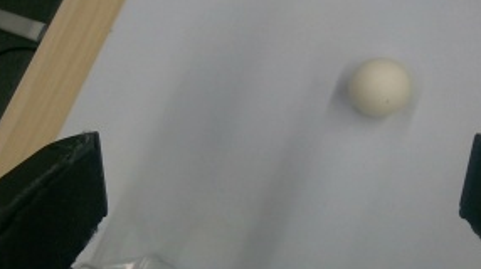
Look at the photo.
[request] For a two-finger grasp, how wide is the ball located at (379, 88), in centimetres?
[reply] 3.9 cm
